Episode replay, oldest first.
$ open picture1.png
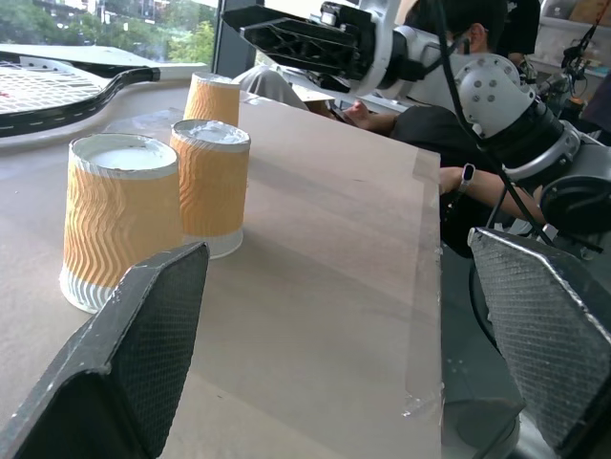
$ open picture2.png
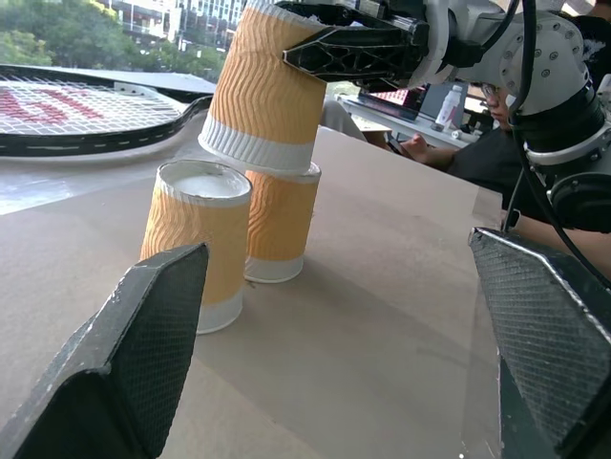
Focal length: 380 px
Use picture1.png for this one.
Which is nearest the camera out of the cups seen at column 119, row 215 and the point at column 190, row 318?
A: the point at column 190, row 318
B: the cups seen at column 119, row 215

A

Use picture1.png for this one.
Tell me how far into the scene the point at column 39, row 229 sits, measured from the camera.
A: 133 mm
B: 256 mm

B

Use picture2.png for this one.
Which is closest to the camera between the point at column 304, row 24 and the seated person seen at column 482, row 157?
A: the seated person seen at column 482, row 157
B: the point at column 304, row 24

B

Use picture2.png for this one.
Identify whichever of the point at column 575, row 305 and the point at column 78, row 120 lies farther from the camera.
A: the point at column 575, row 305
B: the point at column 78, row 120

B

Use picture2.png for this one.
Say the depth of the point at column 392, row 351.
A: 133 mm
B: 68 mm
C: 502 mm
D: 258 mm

D

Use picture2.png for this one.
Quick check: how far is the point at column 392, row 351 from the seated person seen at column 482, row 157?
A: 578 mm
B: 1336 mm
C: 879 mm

C

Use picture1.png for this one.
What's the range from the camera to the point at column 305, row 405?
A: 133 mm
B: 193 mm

B

